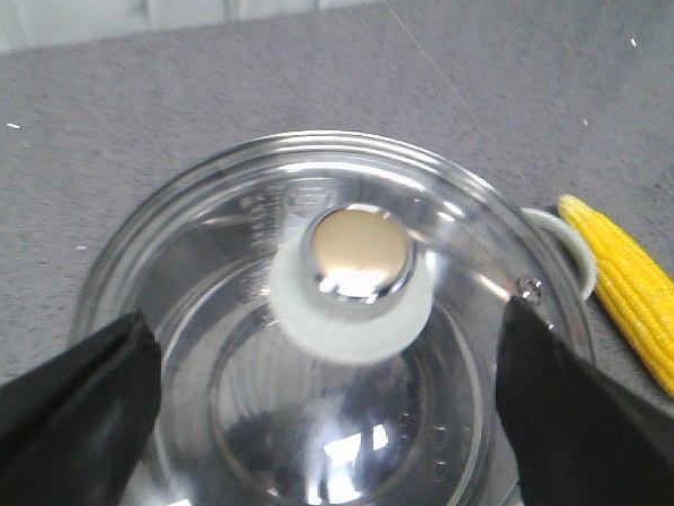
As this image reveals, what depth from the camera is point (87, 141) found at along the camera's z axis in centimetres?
48.9

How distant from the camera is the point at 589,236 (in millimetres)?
442

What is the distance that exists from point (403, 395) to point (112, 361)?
27.0 cm

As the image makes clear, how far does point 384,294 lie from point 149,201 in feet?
0.501

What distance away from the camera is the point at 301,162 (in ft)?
1.059

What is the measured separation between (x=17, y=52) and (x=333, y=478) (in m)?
0.501

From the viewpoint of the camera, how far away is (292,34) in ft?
1.997

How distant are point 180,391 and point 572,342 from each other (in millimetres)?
210

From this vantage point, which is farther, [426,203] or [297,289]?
[426,203]

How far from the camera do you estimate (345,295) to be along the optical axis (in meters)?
0.201

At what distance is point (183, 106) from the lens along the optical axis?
0.526m

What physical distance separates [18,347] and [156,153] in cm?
19.3

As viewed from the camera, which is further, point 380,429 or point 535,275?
point 380,429

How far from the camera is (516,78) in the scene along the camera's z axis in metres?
0.603

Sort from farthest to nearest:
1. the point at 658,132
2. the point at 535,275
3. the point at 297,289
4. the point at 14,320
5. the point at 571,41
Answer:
the point at 571,41
the point at 658,132
the point at 14,320
the point at 535,275
the point at 297,289

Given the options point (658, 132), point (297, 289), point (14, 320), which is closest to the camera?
point (297, 289)

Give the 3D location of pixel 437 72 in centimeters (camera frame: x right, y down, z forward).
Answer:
(10.9, -19.6, 59.7)

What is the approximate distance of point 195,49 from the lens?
578 millimetres

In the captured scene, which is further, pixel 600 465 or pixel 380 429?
pixel 380 429

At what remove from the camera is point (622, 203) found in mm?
511

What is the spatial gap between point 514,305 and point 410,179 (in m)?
0.220

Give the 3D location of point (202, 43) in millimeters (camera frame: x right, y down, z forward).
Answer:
(-142, -221, 584)

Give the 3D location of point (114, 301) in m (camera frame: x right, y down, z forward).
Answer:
(-0.105, 0.023, 0.266)
